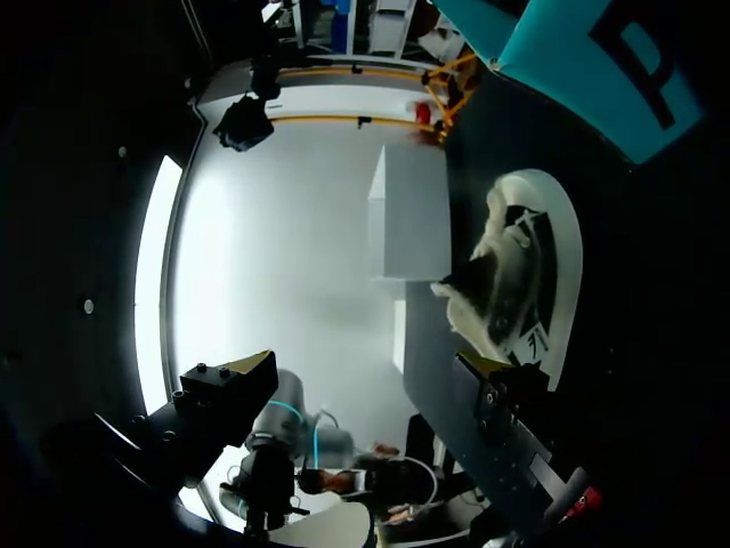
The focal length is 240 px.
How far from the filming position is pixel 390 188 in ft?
1.516

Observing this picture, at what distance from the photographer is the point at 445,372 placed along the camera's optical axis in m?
0.464

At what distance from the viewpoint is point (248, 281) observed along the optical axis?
1.604m

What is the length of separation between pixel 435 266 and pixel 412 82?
2131 mm

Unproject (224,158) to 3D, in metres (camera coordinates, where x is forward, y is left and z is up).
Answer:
(1.750, 1.302, 1.034)

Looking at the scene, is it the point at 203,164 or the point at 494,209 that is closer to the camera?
the point at 494,209

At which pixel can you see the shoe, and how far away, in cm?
(519, 274), 17.0 cm

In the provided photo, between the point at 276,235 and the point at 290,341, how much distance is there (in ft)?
2.513

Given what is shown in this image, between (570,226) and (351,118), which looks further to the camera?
(351,118)

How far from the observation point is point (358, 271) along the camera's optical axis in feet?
5.541

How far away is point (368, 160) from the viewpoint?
1829 millimetres

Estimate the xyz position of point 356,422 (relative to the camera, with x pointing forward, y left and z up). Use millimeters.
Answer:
(1513, 75, -1105)

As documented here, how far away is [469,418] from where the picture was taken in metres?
0.330

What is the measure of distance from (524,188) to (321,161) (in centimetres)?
187.3

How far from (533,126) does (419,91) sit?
2108 millimetres

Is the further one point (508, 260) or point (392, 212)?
point (392, 212)

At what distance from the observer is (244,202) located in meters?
1.687

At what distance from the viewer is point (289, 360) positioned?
1550mm
